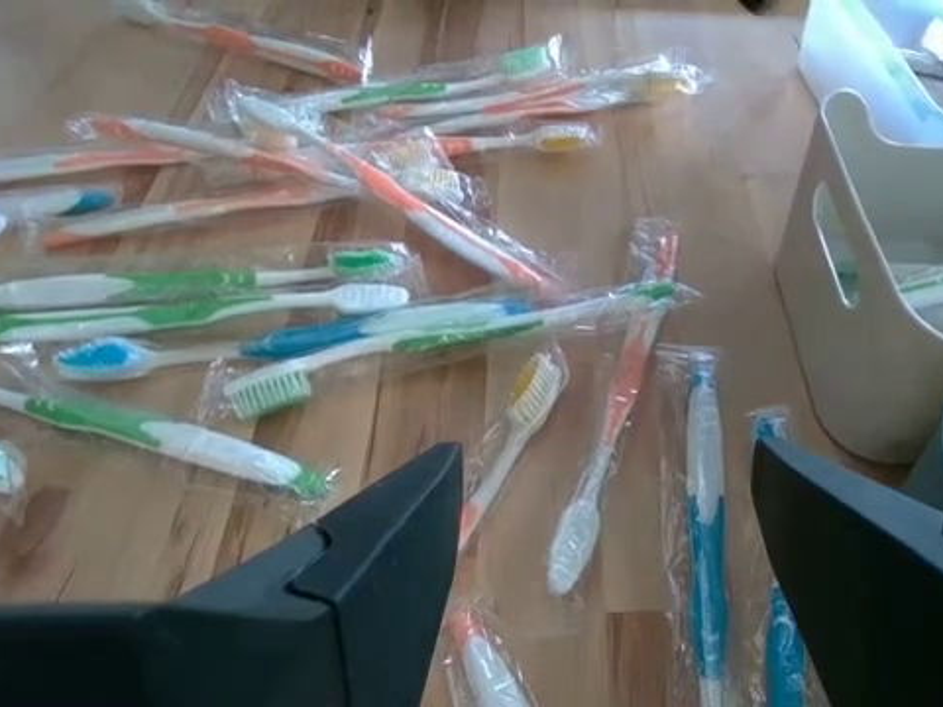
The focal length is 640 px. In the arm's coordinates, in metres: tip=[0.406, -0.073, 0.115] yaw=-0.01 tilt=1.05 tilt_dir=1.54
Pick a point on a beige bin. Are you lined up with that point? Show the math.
Beige bin: pixel (936, 203)
Where the gripper would land if lowered vertically: (577, 650)
Gap right in the picture ≈ 0.172 m
Gap up in the picture ≈ 0.194 m
Picture right, in the arm's axes = (cos(yaw), sin(yaw)) = (cos(-0.01), sin(-0.01)) = (1.000, -0.010)
Picture up, in the arm's axes = (-sin(yaw), cos(yaw)) = (0.010, 1.000)
Move = gap right × picture right + gap up × picture up = 0.172 × (1.000, -0.010) + 0.194 × (0.010, 1.000) = (0.174, 0.192) m
Goal = tip + move = (0.406, -0.073) + (0.174, 0.192) = (0.580, 0.119) m
Length of the move = √(0.174² + 0.192²) = 0.259 m
Lined up (within 0.02 m)? 0.259 ≥ 0.02, so no
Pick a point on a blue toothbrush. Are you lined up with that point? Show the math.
Blue toothbrush: pixel (706, 458)
Where the gripper would land if lowered vertically: (577, 650)
Gap right in the picture ≈ 0.048 m
Gap up in the picture ≈ 0.067 m
Picture right, in the arm's axes = (cos(yaw), sin(yaw)) = (cos(-0.01), sin(-0.01)) = (1.000, -0.010)
Picture up, in the arm's axes = (-sin(yaw), cos(yaw)) = (0.010, 1.000)
Move = gap right × picture right + gap up × picture up = 0.048 × (1.000, -0.010) + 0.067 × (0.010, 1.000) = (0.049, 0.067) m
Goal = tip + move = (0.406, -0.073) + (0.049, 0.067) = (0.455, -0.006) m
Length of the move = √(0.049² + 0.067²) = 0.083 m
Lined up (within 0.02 m)? 0.083 ≥ 0.02, so no
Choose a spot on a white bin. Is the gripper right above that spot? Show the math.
White bin: pixel (853, 28)
Where the gripper would land if lowered vertically: (577, 650)
Gap right in the picture ≈ 0.153 m
Gap up in the picture ≈ 0.307 m
Picture right, in the arm's axes = (cos(yaw), sin(yaw)) = (cos(-0.01), sin(-0.01)) = (1.000, -0.010)
Picture up, in the arm's axes = (-sin(yaw), cos(yaw)) = (0.010, 1.000)
Move = gap right × picture right + gap up × picture up = 0.153 × (1.000, -0.010) + 0.307 × (0.010, 1.000) = (0.156, 0.305) m
Goal = tip + move = (0.406, -0.073) + (0.156, 0.305) = (0.562, 0.232) m
Length of the move = √(0.156² + 0.305²) = 0.343 m
Lined up (within 0.02 m)? 0.343 ≥ 0.02, so no
